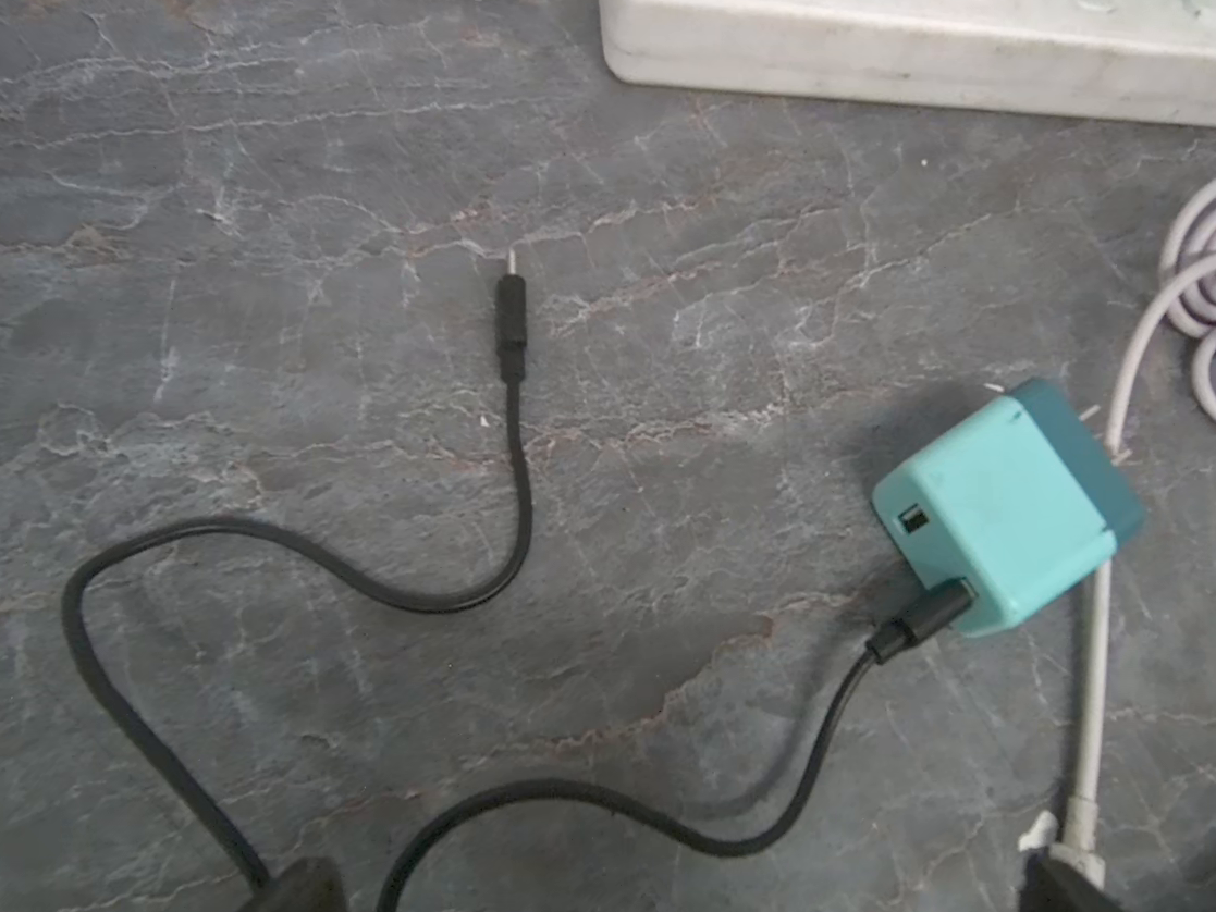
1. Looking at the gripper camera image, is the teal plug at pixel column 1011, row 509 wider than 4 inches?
no
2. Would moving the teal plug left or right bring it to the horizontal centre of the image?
left
